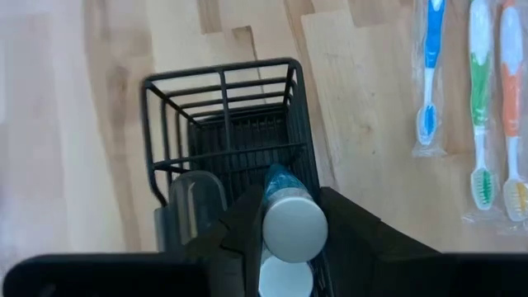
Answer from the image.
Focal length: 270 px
Before I do anything, I need to know how wide the white cap at 294,225 is.
Answer:
About 2 centimeters.
Could you figure out which of the toothbrush at 426,116 and the white cap at 294,225 is farther away?
Answer:
The farther one is the toothbrush.
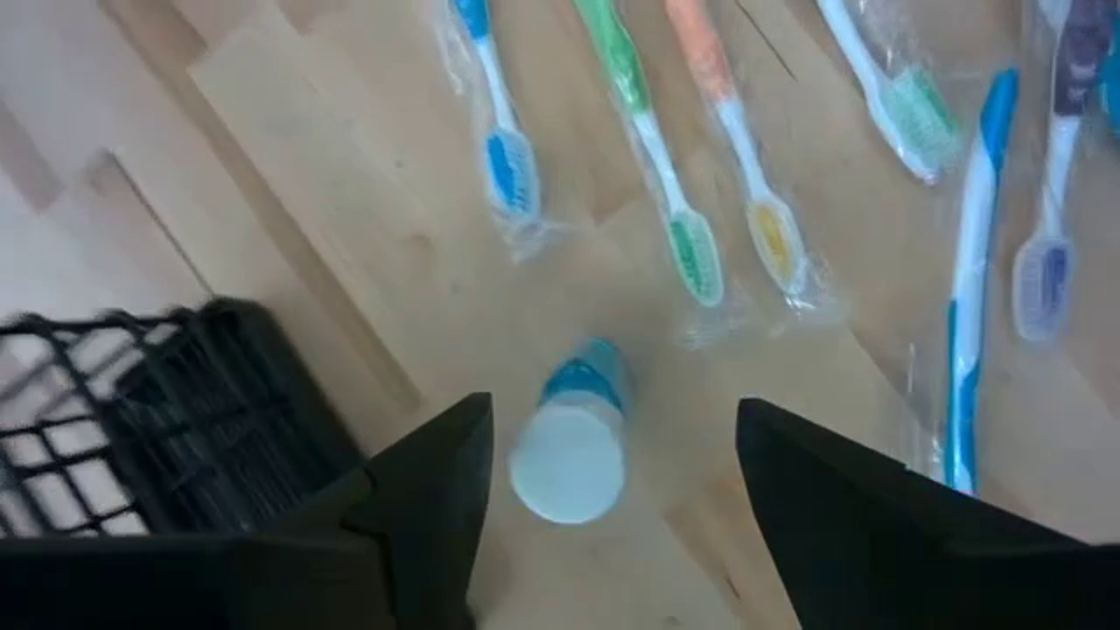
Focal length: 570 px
Could you figure out which of the white cap at 566,461 and the handle at 613,41 is farther away?
Answer:
The farther one is the handle.
